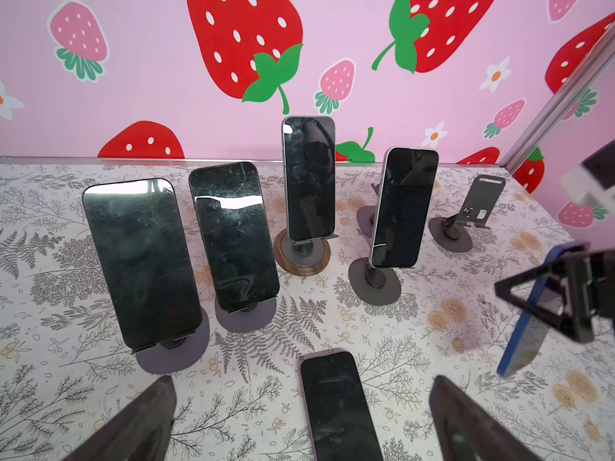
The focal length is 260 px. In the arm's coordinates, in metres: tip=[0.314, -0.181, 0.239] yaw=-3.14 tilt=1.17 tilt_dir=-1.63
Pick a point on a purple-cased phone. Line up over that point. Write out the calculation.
Purple-cased phone: at (339, 407)
Going straight down, the gripper lands at: (270, 447)
Error right in the image ≈ 0.074 m
Error up in the image ≈ 0.033 m
Image right, in the arm's axes = (cos(yaw), sin(yaw)) = (cos(-3.14), sin(-3.14)) = (-1.000, -0.002)
Image up, in the arm's axes = (-sin(yaw), cos(yaw)) = (0.002, -1.000)
Move = error right × image right + error up × image up = 0.074 × (-1.000, -0.002) + 0.033 × (0.002, -1.000) = (-0.074, -0.033) m
Goal = tip + move = (0.314, -0.181) + (-0.074, -0.033) = (0.240, -0.214) m
Distance to move = √((-0.074)² + (-0.033)²) = 0.081 m
Lined up before the move (within 0.02 m)? 0.081 ≥ 0.02, so no
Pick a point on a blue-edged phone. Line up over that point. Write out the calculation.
Blue-edged phone: at (524, 323)
Going straight down, the gripper lands at: (270, 447)
Error right in the image ≈ 0.238 m
Error up in the image ≈ 0.084 m
Image right, in the arm's axes = (cos(yaw), sin(yaw)) = (cos(-3.14), sin(-3.14)) = (-1.000, -0.002)
Image up, in the arm's axes = (-sin(yaw), cos(yaw)) = (0.002, -1.000)
Move = error right × image right + error up × image up = 0.238 × (-1.000, -0.002) + 0.084 × (0.002, -1.000) = (-0.238, -0.084) m
Goal = tip + move = (0.314, -0.181) + (-0.238, -0.084) = (0.076, -0.265) m
Distance to move = √((-0.238)² + (-0.084)²) = 0.252 m
Lined up before the move (within 0.02 m)? 0.252 ≥ 0.02, so no
